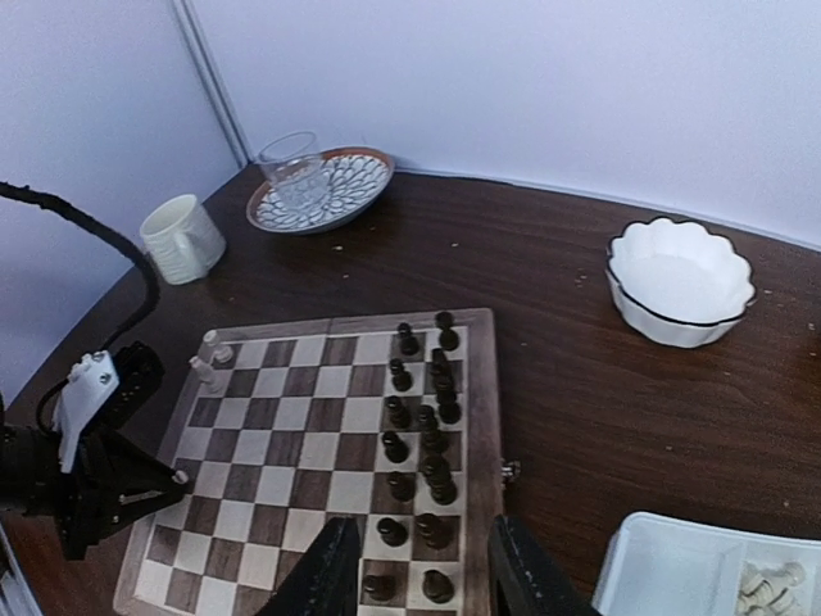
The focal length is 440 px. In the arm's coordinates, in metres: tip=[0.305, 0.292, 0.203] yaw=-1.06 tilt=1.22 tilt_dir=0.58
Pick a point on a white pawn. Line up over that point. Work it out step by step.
White pawn: at (223, 352)
Going straight down, the gripper lands at: (483, 606)
Gap right in the image ≈ -0.216 m
Gap up in the image ≈ 0.214 m
Image right, in the arm's axes = (cos(yaw), sin(yaw)) = (cos(-1.06), sin(-1.06)) = (0.489, -0.872)
Image up, in the arm's axes = (-sin(yaw), cos(yaw)) = (0.872, 0.489)
Move = gap right × image right + gap up × image up = -0.216 × (0.489, -0.872) + 0.214 × (0.872, 0.489) = (0.081, 0.293) m
Goal = tip + move = (0.305, 0.292) + (0.081, 0.293) = (0.386, 0.585) m
Length of the move = √(0.081² + 0.293²) = 0.304 m
Lined up already (within 0.02 m)? 0.304 ≥ 0.02, so no
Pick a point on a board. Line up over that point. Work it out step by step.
Board: at (280, 452)
Going straight down, the gripper lands at: (483, 606)
Gap right in the image ≈ -0.141 m
Gap up in the image ≈ 0.115 m
Image right, in the arm's axes = (cos(yaw), sin(yaw)) = (cos(-1.06), sin(-1.06)) = (0.489, -0.872)
Image up, in the arm's axes = (-sin(yaw), cos(yaw)) = (0.872, 0.489)
Move = gap right × image right + gap up × image up = -0.141 × (0.489, -0.872) + 0.115 × (0.872, 0.489) = (0.031, 0.179) m
Goal = tip + move = (0.305, 0.292) + (0.031, 0.179) = (0.336, 0.471) m
Length of the move = √(0.031² + 0.179²) = 0.182 m
Lined up already (within 0.02 m)? 0.182 ≥ 0.02, so no
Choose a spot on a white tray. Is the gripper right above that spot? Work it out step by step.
White tray: at (668, 567)
Going straight down, the gripper lands at: (483, 606)
Gap right in the image ≈ 0.120 m
Gap up in the image ≈ 0.005 m
Image right, in the arm's axes = (cos(yaw), sin(yaw)) = (cos(-1.06), sin(-1.06)) = (0.489, -0.872)
Image up, in the arm's axes = (-sin(yaw), cos(yaw)) = (0.872, 0.489)
Move = gap right × image right + gap up × image up = 0.120 × (0.489, -0.872) + 0.005 × (0.872, 0.489) = (0.063, -0.102) m
Goal = tip + move = (0.305, 0.292) + (0.063, -0.102) = (0.368, 0.190) m
Length of the move = √(0.063² + (-0.102)²) = 0.120 m
Lined up (within 0.02 m)? 0.120 ≥ 0.02, so no
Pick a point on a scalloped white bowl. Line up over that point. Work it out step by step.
Scalloped white bowl: at (683, 289)
Going straight down, the gripper lands at: (483, 606)
Gap right in the image ≈ 0.215 m
Gap up in the image ≈ 0.237 m
Image right, in the arm's axes = (cos(yaw), sin(yaw)) = (cos(-1.06), sin(-1.06)) = (0.489, -0.872)
Image up, in the arm's axes = (-sin(yaw), cos(yaw)) = (0.872, 0.489)
Move = gap right × image right + gap up × image up = 0.215 × (0.489, -0.872) + 0.237 × (0.872, 0.489) = (0.312, -0.072) m
Goal = tip + move = (0.305, 0.292) + (0.312, -0.072) = (0.617, 0.220) m
Length of the move = √(0.312² + (-0.072)²) = 0.320 m
Lined up already (within 0.02 m)? 0.320 ≥ 0.02, so no
